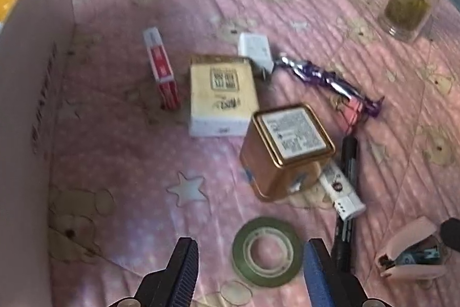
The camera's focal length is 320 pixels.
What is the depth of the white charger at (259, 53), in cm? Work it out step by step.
Real span ~ 3.2 cm
Edges: (237, 53), (271, 53)
Span in pixels = 271 - 237 = 34 px
Distance from the camera = focal length * real span / span in pixels = 320 * 3.2 / 34 = 30.1 cm
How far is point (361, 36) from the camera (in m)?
0.375
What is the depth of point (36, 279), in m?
0.145
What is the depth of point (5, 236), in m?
0.116
